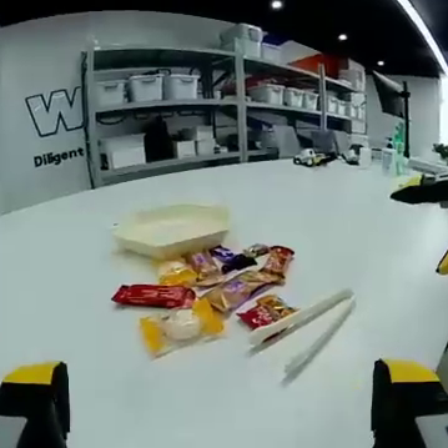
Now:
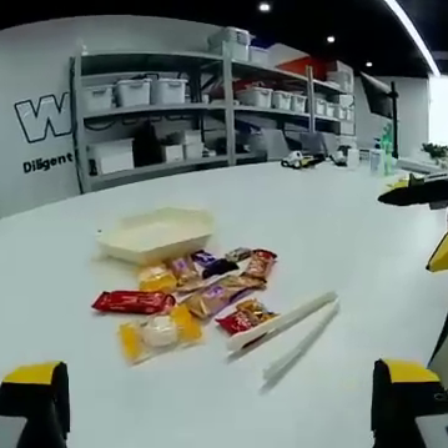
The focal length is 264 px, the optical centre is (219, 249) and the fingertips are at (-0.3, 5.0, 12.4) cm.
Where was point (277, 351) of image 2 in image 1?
[296, 347]
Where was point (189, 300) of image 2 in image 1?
[209, 294]
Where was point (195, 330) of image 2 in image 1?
[217, 323]
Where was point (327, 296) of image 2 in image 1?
[344, 293]
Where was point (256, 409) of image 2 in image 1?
[270, 407]
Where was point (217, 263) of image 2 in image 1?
[236, 259]
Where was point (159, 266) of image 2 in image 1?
[178, 260]
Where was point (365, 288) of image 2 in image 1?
[378, 287]
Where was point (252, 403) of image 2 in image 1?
[268, 401]
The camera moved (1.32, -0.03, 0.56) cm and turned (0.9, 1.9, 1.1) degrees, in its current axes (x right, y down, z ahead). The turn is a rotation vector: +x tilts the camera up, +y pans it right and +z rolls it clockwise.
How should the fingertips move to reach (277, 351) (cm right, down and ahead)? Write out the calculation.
Match in image 1: (296, 347)
Lens distortion: too large to triangulate
Estimated depth ≈ 22.5 cm
Right of the camera ≈ 5.3 cm
Down from the camera ≈ 9.3 cm
From the fingertips = (right, down, depth) - fingertips = (5.3, 9.3, 22.5) - (-0.3, 5.0, 12.4) = (5.6, 4.3, 10.1) cm
Between the fingers? no
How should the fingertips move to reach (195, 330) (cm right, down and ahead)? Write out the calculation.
Match in image 1: (217, 323)
Lens distortion: small
Without the rotation = (217, 323) rotated by (-0.9, -1.9, -1.1) degrees = (210, 328)
Parallax in x = 210 - 195 = 15 px
Pixels from centre = 210 - 219 = -9 px
Depth = (focal length * move right - pixels from centre * move ahead) / parallax = (264 * 1.32 - (-9) * 0.56) / 15 = (348.48 - (-5.04)) / 15 = 353.52 / 15 = 23.6 cm
Right of the camera ≈ -2.3 cm
Down from the camera ≈ 7.4 cm
From the fingertips = (right, down, depth) - fingertips = (-2.3, 7.4, 23.6) - (-0.3, 5.0, 12.4) = (-2.0, 2.4, 11.2) cm
Between the fingers? no
